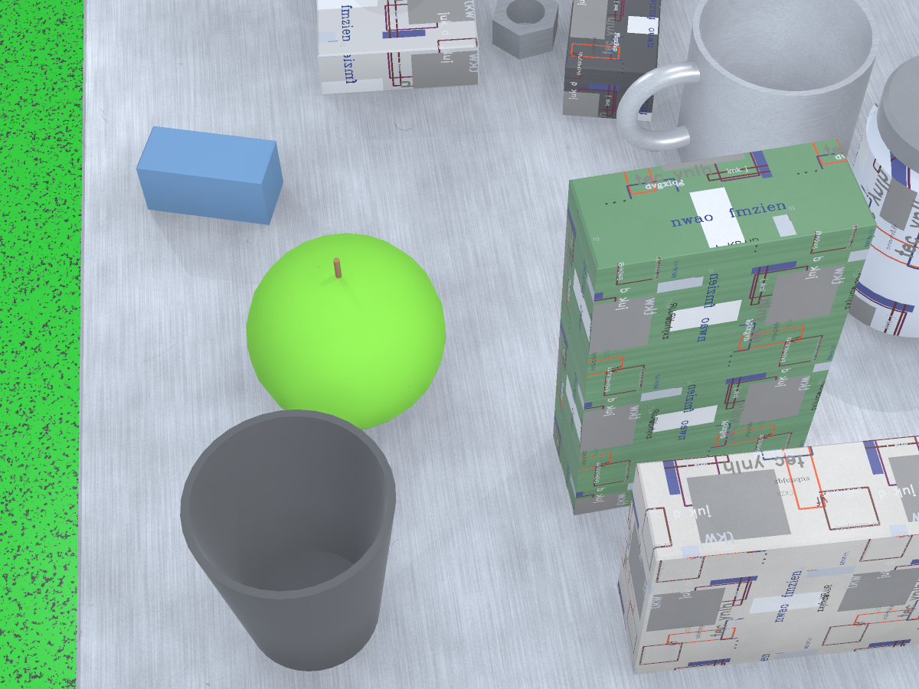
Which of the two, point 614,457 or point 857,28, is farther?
point 857,28

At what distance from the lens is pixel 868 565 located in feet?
1.675

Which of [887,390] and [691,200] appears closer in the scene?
[691,200]

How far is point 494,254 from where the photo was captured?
0.693 m

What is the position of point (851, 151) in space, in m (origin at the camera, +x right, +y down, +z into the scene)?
(0.194, -0.096, 0.727)

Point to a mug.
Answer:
(766, 60)

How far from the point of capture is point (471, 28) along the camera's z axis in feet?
2.436

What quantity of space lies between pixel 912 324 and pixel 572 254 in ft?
0.682

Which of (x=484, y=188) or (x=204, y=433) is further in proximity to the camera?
(x=484, y=188)

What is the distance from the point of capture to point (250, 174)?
68.3 cm

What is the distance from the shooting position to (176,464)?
2.066 feet

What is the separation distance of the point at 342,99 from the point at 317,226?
0.085 meters

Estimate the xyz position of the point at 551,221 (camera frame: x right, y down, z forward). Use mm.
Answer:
(44, -59, 704)

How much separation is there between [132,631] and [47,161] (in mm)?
1240

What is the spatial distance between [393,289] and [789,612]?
198 millimetres

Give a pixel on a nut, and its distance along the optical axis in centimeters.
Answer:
(523, 34), 75.5 centimeters

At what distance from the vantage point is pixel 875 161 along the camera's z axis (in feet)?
1.950

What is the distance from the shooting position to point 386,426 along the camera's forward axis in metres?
0.639

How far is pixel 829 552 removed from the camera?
499mm
